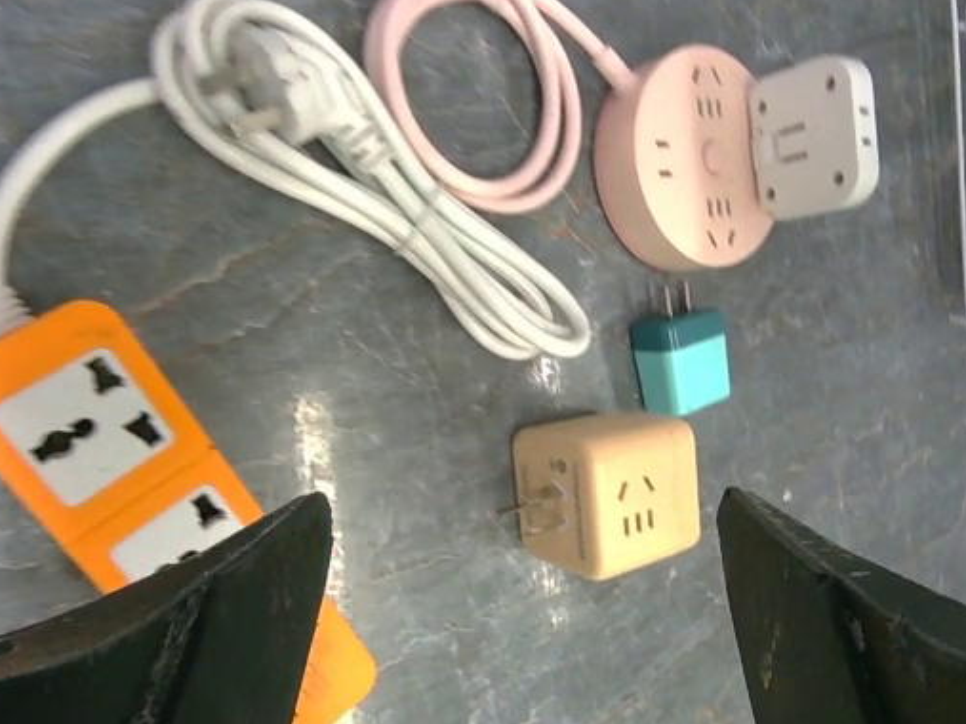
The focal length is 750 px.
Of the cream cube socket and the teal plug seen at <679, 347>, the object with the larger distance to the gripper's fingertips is the teal plug.
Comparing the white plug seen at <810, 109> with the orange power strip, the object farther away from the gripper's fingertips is the white plug.
